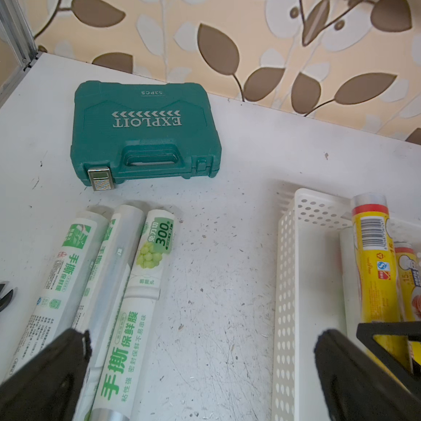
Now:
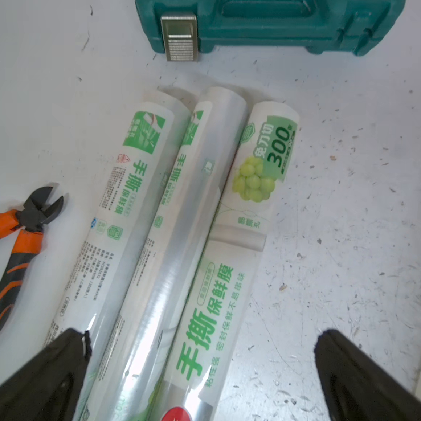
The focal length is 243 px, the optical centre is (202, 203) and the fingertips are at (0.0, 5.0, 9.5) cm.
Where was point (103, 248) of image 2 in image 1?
[46, 316]
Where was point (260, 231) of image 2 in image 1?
[154, 286]
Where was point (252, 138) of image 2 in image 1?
[147, 231]
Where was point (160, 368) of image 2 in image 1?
[91, 400]
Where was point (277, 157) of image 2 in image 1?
[162, 240]
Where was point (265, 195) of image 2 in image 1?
[156, 263]
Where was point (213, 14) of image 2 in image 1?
[120, 166]
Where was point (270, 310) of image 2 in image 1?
[173, 346]
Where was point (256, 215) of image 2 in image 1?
[151, 276]
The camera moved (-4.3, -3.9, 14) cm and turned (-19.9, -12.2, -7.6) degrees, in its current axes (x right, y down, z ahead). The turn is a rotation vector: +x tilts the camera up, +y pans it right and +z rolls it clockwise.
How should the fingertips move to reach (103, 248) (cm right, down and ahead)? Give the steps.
Same point in image 1: (46, 316)
Lens distortion: small, but non-square pixels can throw off triangulation
Depth ≈ 18.6 cm
Right of the camera ≈ -7.6 cm
Down from the camera ≈ 3.2 cm
From the fingertips = (right, down, depth) - fingertips = (-7.6, 3.2, 18.6) - (0.0, 5.0, 9.5) = (-7.6, -1.8, 9.1) cm
Between the fingers? no
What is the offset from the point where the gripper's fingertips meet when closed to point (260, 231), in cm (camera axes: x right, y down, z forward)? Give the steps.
Same point in image 1: (154, 286)
Lens distortion: small
Corrected for the turn = (154, 286) rotated by (19.9, 12.2, 7.6) degrees = (203, 195)
Shift in x = 203 - 260 = -57 px
Pixels from centre = 203 - 202 = 1 px
Depth = (focal length × move right - pixels from centre × move ahead) / shift = (243 × (-4.3) - 1 × 14) / (-57) = (-1044.9 - 14) / (-57) = -1058.9 / (-57) = 18.6 cm
Right of the camera = (x - centre x) × depth / focal length = (260 - 202) × 18.6 / 243 = 4.4 cm
Down from the camera = (y - centre y) × depth / focal length = (231 - 203) × 18.6 / 243 = 2.1 cm
From the fingertips = (right, down, depth) - fingertips = (4.4, 2.1, 18.6) - (0.0, 5.0, 9.5) = (4.4, -2.9, 9.1) cm
Between the fingers? no
